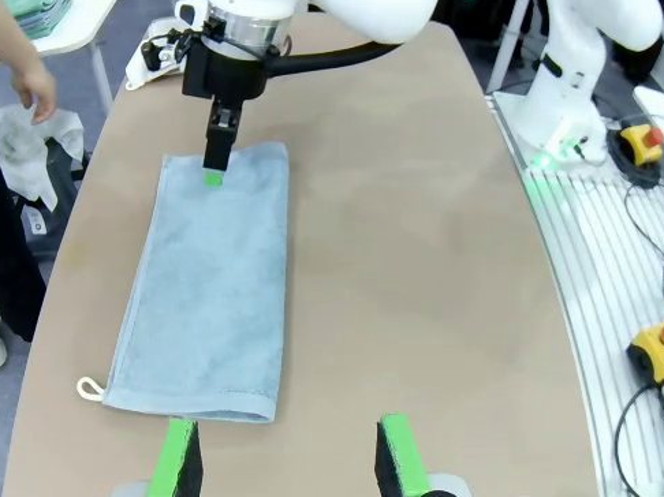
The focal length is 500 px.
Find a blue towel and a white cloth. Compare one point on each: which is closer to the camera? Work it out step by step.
Blue towel: pixel (200, 347), depth ≈ 49.5 cm
White cloth: pixel (18, 139), depth ≈ 126.1 cm
Depths: 49.5 < 126.1
Answer: blue towel
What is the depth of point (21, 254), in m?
0.953
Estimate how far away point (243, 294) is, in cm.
52.7
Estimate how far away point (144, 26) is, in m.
2.473
